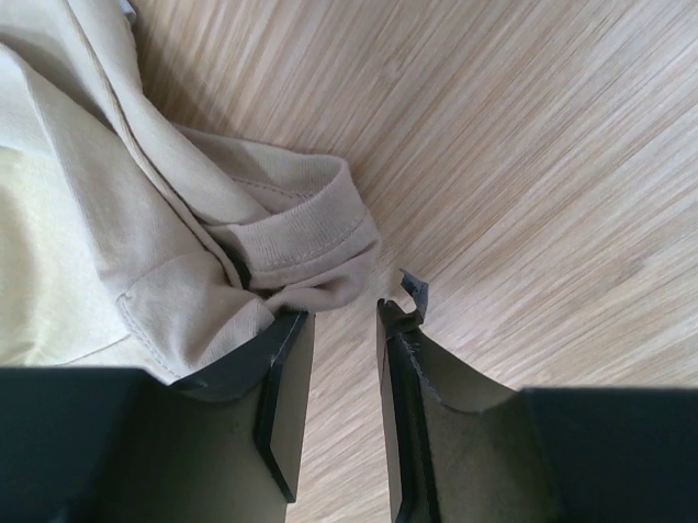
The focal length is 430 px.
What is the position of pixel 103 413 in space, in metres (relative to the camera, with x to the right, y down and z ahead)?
(-0.019, 0.012, 0.033)

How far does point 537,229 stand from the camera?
12.7 cm

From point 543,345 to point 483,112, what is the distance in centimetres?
8.1

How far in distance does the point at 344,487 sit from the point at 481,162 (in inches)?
7.33

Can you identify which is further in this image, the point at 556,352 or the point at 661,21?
the point at 556,352

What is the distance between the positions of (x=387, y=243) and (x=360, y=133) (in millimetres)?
38

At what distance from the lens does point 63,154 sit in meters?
0.14

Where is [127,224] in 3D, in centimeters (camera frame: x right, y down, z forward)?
(-7.4, -1.3, 14.4)

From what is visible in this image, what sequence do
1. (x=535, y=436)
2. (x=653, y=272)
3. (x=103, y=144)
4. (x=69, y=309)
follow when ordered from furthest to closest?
(x=69, y=309), (x=103, y=144), (x=653, y=272), (x=535, y=436)

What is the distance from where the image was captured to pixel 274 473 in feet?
0.26

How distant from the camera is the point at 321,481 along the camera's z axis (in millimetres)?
232

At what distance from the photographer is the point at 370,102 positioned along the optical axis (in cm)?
12.5

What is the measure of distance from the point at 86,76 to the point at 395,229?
11.3 centimetres

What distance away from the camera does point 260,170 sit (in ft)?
0.47

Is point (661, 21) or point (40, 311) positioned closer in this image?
point (661, 21)

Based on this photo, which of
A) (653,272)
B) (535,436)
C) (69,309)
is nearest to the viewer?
(535,436)

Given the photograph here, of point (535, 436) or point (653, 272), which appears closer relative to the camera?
point (535, 436)

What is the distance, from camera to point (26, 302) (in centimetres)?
21.0

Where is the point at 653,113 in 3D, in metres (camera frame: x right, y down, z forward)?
(0.075, -0.036, 0.104)

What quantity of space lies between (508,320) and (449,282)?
2.4 centimetres

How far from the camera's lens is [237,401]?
0.06 metres

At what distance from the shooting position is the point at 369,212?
139 millimetres

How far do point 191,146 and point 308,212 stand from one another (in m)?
0.04
